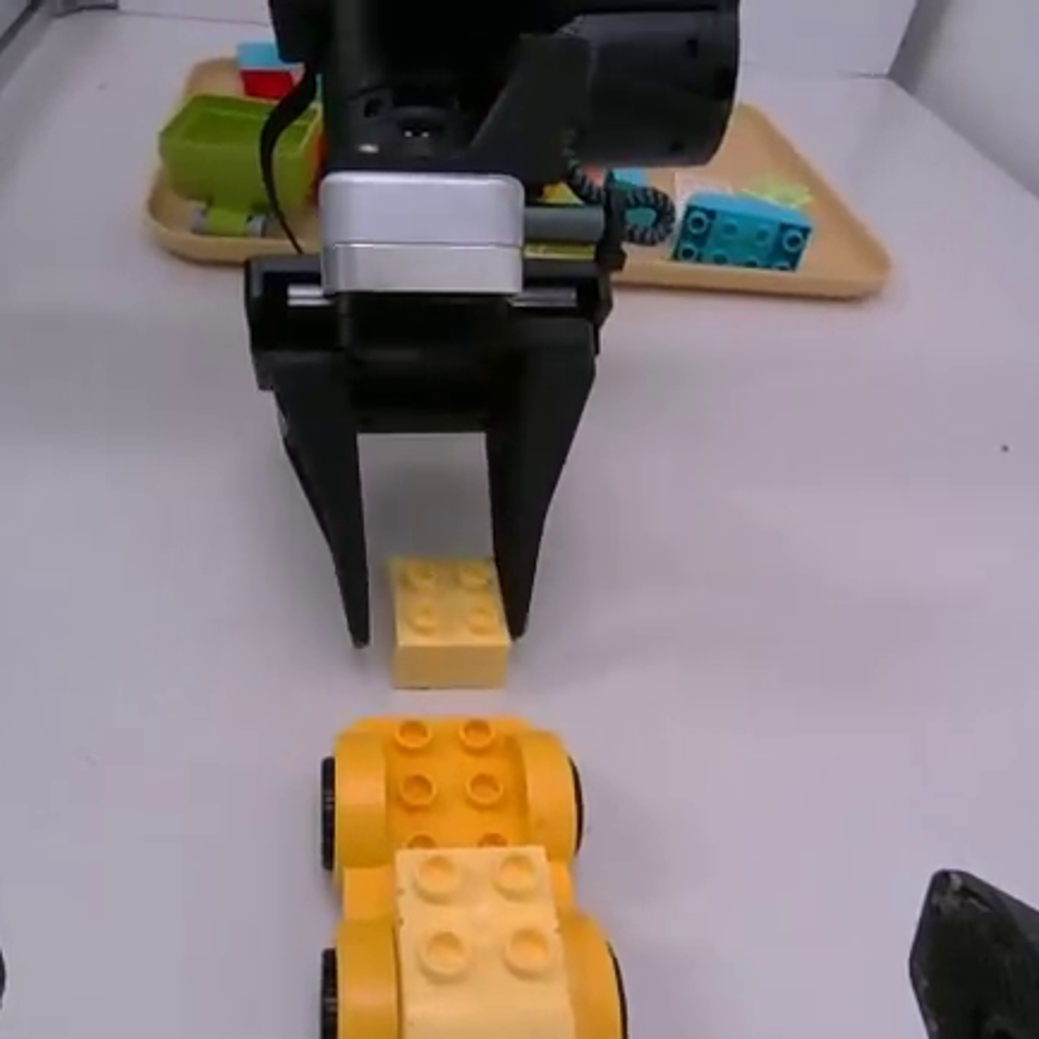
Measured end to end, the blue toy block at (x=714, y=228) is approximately 6 centimetres.
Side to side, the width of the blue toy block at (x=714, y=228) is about 3 centimetres.
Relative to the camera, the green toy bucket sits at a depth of 41 centimetres.
